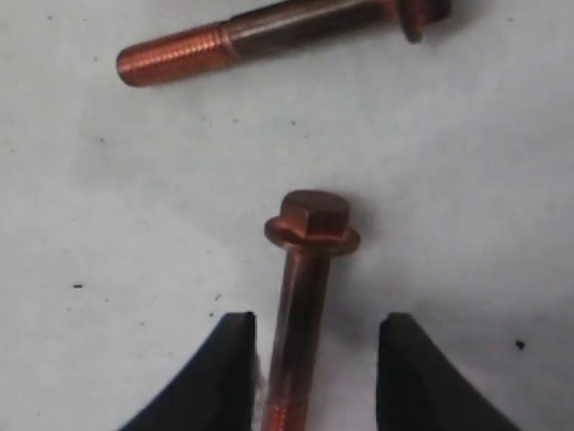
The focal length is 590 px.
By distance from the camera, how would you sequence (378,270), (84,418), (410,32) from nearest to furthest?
(410,32) < (378,270) < (84,418)

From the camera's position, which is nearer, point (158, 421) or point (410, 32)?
point (158, 421)

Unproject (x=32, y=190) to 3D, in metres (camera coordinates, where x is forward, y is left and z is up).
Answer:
(0.151, 0.062, 0.007)

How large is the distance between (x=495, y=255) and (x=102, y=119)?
94 mm

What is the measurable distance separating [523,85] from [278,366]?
7.8cm

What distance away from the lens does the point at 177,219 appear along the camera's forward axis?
14.2 cm

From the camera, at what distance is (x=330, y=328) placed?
0.448ft

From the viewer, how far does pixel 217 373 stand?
3.60 inches

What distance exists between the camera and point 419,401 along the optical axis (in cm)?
8.5

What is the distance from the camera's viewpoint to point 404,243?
12.8 centimetres

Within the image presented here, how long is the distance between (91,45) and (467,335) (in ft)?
0.351

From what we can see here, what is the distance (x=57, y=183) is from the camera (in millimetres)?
149

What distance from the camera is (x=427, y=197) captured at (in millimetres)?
125

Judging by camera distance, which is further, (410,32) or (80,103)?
(80,103)

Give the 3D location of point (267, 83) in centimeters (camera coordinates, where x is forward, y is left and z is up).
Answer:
(13.0, 0.4, 2.9)

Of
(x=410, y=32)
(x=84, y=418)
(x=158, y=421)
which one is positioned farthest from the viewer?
(x=84, y=418)

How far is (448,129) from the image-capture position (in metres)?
0.121

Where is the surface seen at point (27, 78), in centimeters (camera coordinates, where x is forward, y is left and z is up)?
(14.6, 6.2, 3.3)

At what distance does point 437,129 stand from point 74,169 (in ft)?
0.283

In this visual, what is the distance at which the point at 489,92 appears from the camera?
0.118 m

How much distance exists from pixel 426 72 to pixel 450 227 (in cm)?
3.3

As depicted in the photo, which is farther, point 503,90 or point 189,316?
point 189,316

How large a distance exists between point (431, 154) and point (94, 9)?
84mm
